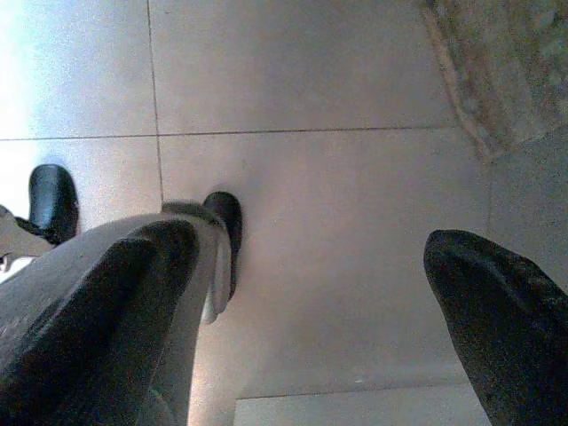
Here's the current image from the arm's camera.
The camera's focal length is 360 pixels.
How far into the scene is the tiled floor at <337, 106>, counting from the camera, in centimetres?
59.7
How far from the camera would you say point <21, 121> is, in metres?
0.582
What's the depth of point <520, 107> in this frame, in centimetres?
62.0
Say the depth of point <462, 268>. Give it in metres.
0.081
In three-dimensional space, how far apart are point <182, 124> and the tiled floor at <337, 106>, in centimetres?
25.8
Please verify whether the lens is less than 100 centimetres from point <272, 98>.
Yes.
